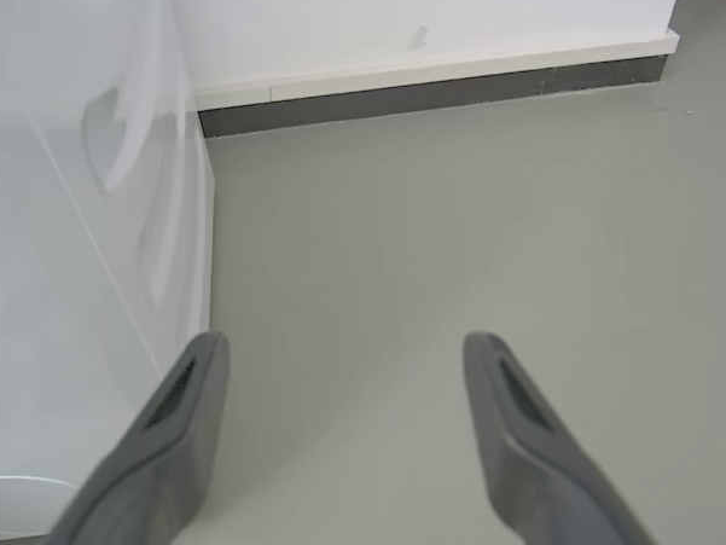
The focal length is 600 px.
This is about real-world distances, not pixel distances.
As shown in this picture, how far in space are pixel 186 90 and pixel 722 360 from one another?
644 millimetres

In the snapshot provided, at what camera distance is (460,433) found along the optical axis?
1.764 ft

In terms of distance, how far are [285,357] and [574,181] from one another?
0.434 meters

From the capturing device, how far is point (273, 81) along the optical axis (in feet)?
2.761

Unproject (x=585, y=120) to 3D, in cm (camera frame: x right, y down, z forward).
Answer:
(31.1, -21.3, 87.1)

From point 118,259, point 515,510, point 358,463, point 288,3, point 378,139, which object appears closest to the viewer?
point 515,510

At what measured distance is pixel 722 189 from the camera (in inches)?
29.82

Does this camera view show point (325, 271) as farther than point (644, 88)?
No

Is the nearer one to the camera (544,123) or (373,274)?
(373,274)

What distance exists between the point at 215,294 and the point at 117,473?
2.005ft

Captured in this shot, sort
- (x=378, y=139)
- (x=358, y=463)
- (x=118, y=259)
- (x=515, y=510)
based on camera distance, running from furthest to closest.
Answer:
(x=378, y=139), (x=358, y=463), (x=118, y=259), (x=515, y=510)

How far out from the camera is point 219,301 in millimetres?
664

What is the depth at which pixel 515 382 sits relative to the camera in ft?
0.327

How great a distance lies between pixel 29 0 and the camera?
283mm

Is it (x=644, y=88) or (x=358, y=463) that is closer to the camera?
(x=358, y=463)

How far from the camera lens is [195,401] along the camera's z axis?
0.090 metres

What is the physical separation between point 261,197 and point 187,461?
724mm

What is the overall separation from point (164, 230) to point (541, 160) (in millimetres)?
523

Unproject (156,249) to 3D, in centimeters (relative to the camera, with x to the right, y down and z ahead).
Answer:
(-16.0, -1.8, 45.7)

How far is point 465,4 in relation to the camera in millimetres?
802

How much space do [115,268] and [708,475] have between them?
0.496m

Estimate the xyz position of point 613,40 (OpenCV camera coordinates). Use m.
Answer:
(0.344, -0.320, 0.864)

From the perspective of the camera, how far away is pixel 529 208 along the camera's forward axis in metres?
0.747
